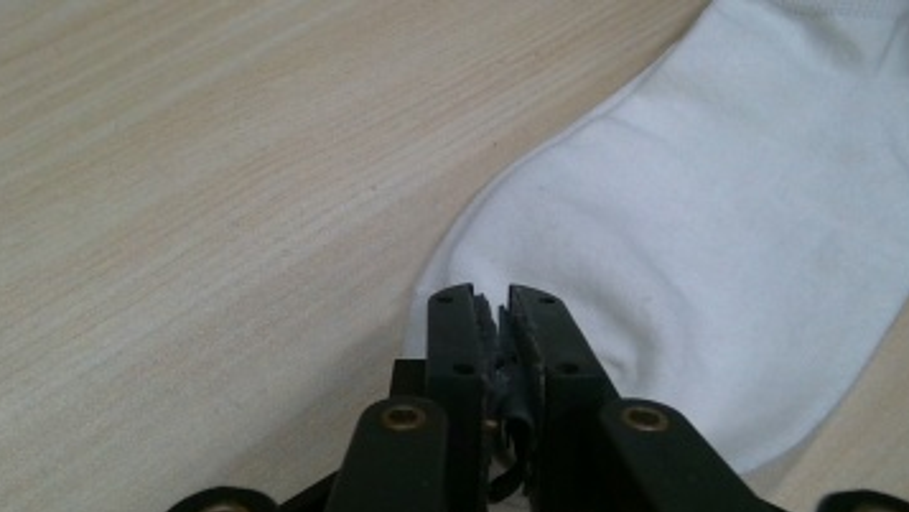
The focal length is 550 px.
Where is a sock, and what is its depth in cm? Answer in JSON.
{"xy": [729, 217], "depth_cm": 13.3}
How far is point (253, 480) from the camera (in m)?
0.103
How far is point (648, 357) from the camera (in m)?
0.104
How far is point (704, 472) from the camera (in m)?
0.057
